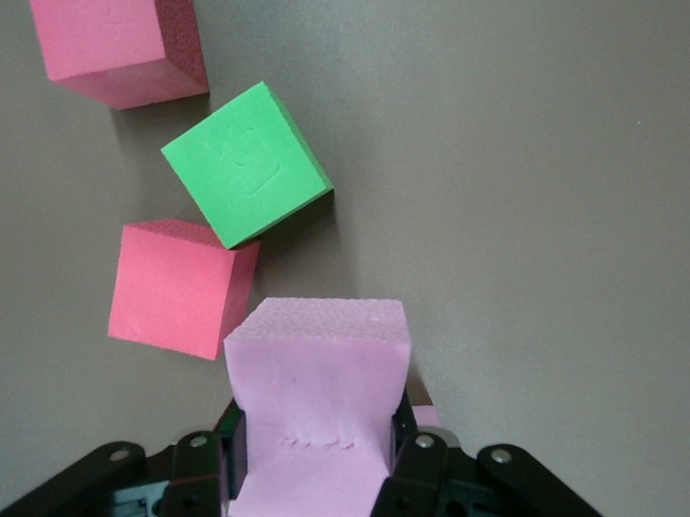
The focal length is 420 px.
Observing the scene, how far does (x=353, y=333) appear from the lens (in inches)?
5.30

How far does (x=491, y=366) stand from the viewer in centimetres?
28.6

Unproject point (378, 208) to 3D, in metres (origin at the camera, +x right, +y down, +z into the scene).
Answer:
(0.020, -0.035, 0.269)

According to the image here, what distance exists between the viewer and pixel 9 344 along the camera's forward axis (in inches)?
11.30

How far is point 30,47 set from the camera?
0.836 feet

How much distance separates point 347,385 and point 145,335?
0.463ft

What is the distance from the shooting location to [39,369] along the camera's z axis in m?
0.290

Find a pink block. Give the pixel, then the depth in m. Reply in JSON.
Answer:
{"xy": [318, 400], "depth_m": 0.133}

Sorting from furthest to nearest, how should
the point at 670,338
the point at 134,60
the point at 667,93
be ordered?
the point at 670,338 → the point at 667,93 → the point at 134,60

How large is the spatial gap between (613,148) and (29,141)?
1.217 feet

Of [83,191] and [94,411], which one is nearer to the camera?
[83,191]

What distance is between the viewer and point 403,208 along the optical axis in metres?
0.269

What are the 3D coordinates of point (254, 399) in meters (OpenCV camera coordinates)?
(-0.030, 0.044, 0.134)

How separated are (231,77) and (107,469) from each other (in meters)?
0.227

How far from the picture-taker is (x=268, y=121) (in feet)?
0.665

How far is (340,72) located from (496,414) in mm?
251

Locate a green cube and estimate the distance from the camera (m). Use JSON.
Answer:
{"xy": [246, 164], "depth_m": 0.206}

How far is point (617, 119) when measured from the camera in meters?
0.258
